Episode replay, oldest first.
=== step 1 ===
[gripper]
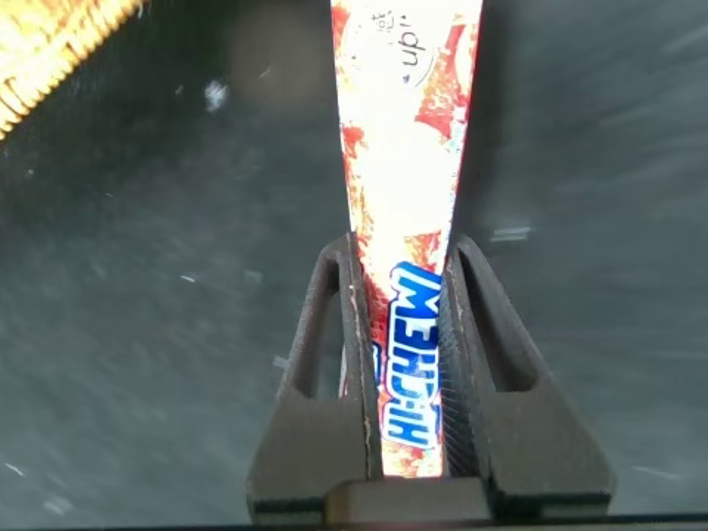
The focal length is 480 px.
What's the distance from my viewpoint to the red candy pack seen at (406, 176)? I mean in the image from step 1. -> 9.2 centimetres.
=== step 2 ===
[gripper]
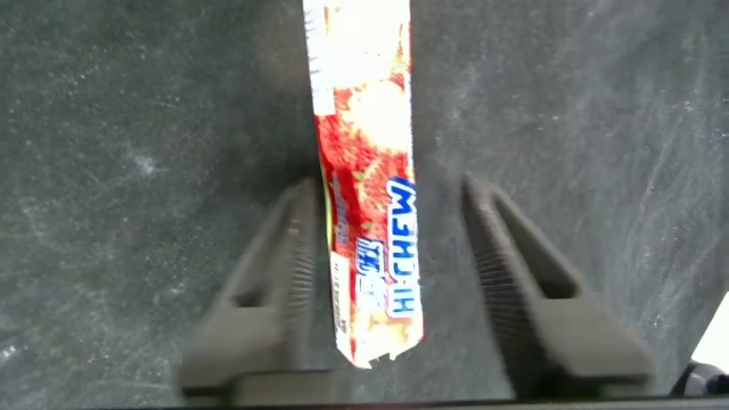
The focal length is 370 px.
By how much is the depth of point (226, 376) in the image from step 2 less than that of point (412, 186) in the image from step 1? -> 2.9 centimetres.
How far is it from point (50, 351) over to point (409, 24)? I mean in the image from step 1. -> 14.1 centimetres.
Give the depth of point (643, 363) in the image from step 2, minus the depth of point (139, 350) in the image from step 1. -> -8.5 centimetres.
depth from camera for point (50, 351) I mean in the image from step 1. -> 14.7 centimetres.
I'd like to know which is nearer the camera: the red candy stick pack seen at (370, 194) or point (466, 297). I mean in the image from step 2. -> The red candy stick pack seen at (370, 194).
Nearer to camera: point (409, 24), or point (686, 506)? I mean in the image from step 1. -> Point (409, 24).
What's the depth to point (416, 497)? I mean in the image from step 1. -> 6.3 centimetres.
